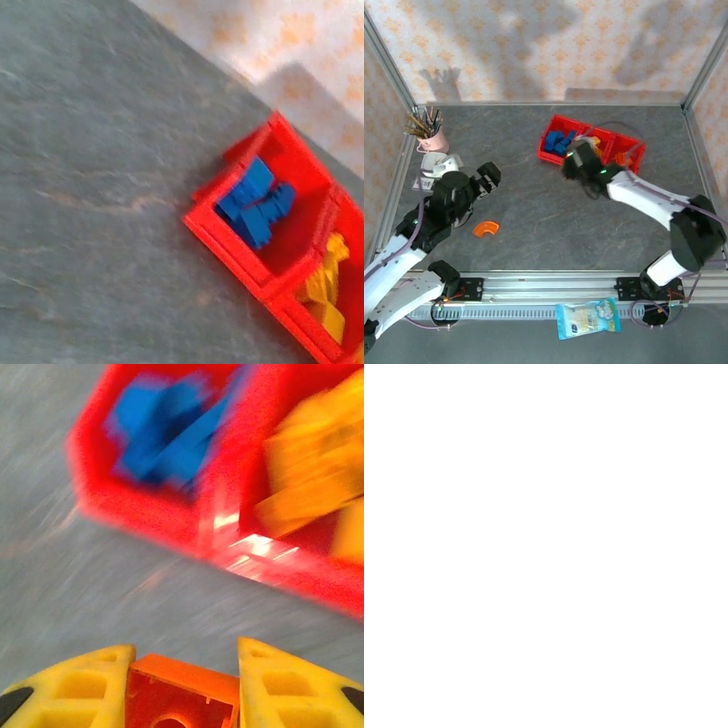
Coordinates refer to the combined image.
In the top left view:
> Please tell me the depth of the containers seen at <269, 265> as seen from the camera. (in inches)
18.3 in.
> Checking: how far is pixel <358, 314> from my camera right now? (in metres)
0.493 m.
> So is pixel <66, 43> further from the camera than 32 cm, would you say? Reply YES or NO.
YES.
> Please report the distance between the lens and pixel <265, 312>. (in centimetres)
47.0 cm.
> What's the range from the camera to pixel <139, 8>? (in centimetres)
57.3 cm.
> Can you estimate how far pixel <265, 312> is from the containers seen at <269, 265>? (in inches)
2.1 in.
